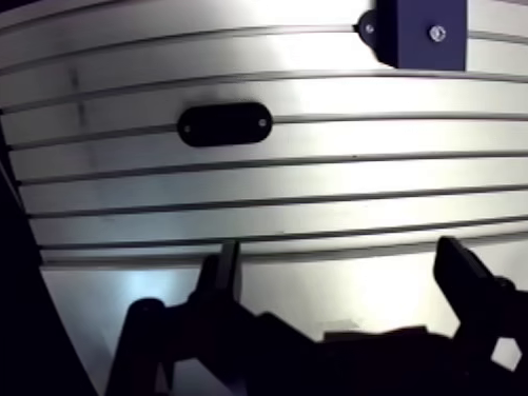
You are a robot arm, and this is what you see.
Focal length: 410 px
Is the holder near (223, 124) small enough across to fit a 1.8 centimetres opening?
no
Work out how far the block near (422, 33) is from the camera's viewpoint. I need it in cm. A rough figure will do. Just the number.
33
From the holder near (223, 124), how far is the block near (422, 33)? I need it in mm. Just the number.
224
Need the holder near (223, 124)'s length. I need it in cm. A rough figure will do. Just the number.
10
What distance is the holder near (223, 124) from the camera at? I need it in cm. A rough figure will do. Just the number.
43
